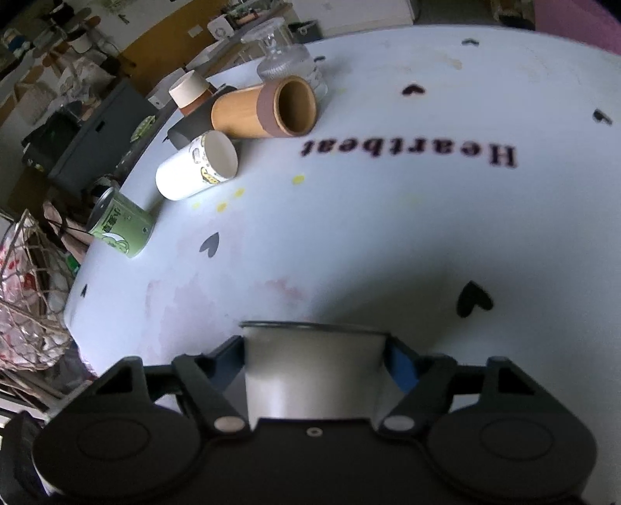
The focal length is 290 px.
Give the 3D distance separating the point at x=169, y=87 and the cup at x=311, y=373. 1.993 metres.
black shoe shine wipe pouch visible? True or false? False.
